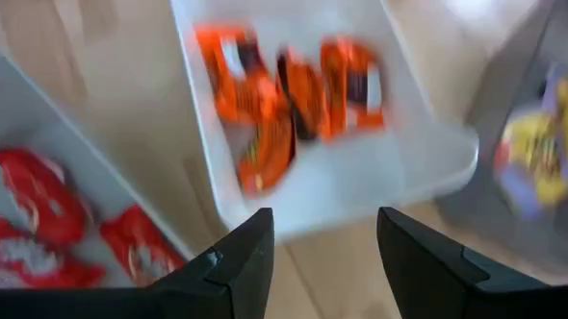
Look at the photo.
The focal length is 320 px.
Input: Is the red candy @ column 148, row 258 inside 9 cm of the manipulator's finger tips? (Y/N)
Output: N
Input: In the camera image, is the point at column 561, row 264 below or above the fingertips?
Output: below
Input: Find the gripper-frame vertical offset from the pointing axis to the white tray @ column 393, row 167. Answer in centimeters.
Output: down 2.6 cm
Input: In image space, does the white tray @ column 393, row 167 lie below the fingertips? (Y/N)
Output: N
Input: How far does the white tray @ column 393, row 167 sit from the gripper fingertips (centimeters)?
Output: 14.3 cm
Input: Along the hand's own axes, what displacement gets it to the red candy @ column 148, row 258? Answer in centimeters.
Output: left 11.0 cm, down 6.6 cm, forward 7.0 cm
